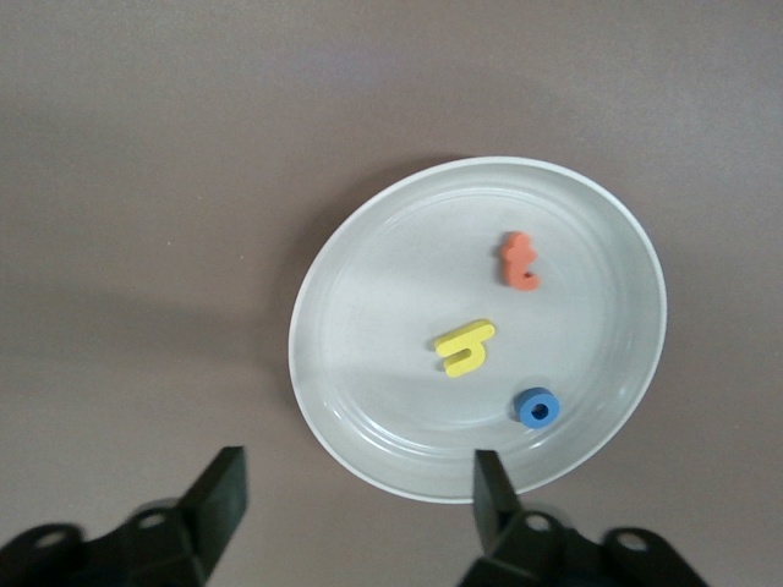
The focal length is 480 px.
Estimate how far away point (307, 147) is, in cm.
22.5
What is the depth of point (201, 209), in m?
0.230
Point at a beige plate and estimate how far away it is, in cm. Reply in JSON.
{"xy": [356, 405], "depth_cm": 26.9}
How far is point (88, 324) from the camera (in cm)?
24.5
